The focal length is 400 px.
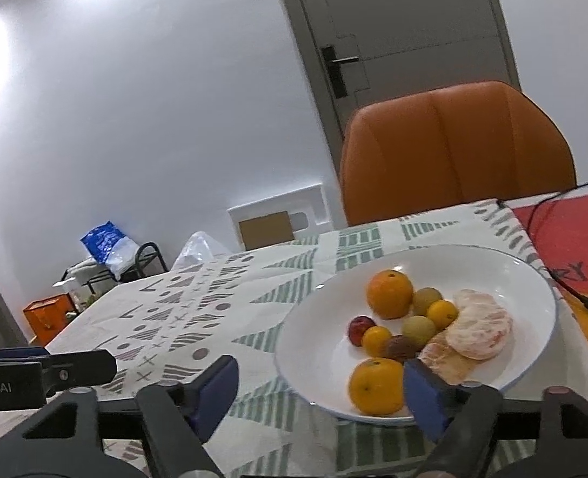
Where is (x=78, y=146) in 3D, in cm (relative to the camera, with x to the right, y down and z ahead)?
(-118.4, -51.9, 194.9)

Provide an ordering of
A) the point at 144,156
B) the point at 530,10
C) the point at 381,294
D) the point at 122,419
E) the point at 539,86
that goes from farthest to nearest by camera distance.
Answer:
the point at 144,156, the point at 539,86, the point at 530,10, the point at 381,294, the point at 122,419

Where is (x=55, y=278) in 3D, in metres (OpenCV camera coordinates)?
(-1.567, 0.232, 2.310)

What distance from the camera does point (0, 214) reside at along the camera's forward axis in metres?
2.23

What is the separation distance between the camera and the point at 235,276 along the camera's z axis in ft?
1.76

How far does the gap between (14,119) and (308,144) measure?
1809mm

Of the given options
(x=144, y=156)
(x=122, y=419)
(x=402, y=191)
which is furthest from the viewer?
(x=144, y=156)

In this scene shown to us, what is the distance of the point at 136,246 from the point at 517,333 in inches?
80.58

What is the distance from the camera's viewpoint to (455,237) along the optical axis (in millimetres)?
441

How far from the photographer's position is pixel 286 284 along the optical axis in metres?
0.47

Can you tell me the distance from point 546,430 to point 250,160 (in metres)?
1.82

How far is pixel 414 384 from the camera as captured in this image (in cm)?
10.6

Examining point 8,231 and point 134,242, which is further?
point 8,231

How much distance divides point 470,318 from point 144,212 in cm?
199.2

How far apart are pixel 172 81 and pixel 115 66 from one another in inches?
13.41

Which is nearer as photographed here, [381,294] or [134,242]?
[381,294]

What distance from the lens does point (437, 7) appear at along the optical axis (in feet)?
4.64

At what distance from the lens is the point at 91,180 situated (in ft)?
6.59

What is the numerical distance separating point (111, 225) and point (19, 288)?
113.7 centimetres

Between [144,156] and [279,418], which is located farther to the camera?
[144,156]

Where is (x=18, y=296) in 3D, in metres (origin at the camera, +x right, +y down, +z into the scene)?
(-2.023, 0.376, 2.429)

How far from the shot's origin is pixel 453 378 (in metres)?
0.23

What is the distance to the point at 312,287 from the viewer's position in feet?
1.45
